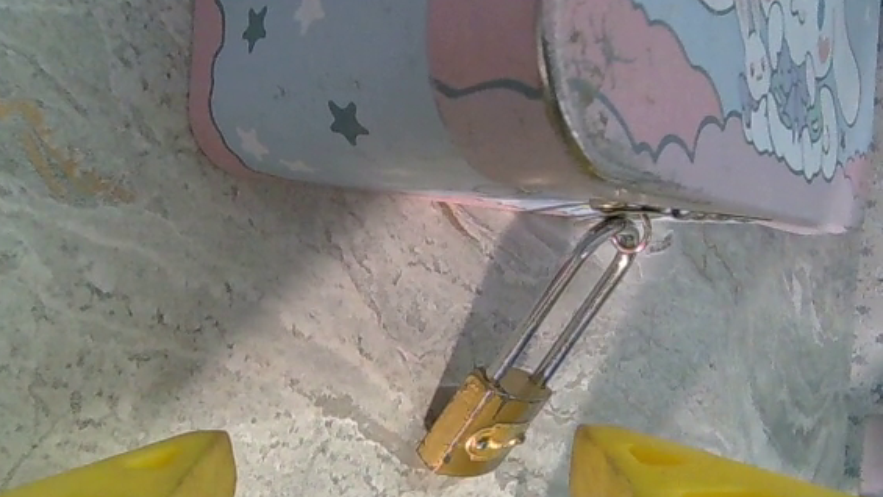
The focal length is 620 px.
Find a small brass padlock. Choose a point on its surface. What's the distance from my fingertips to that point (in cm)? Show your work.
Where the fingertips would meet: pixel (399, 461), depth ≈ 9.3 cm
Small brass padlock: pixel (485, 421), depth ≈ 14.2 cm
Ahead = object depth − fingertip depth = 14.2 − 9.3 = 4.9 cm
Right of the fingertips ≈ 2.1 cm
Down from the fingertips ≈ 0.9 cm
Distance = √(ahead² + right² + down²) = √(4.9² + 2.1² + 0.9²) = 5.4 cm
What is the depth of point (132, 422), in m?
0.103
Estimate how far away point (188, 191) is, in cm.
10.9
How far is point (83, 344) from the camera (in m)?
0.097
